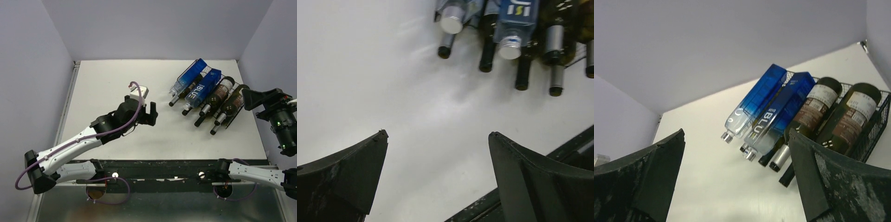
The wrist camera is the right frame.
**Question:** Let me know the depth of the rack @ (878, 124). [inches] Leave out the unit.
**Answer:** 18.6

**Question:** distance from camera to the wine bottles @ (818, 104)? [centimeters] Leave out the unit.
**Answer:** 46.2

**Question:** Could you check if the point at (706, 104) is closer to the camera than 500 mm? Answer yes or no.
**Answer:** no

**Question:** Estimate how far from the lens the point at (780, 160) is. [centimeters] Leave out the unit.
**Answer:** 44.8

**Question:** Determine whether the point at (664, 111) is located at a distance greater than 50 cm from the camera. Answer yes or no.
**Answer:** yes

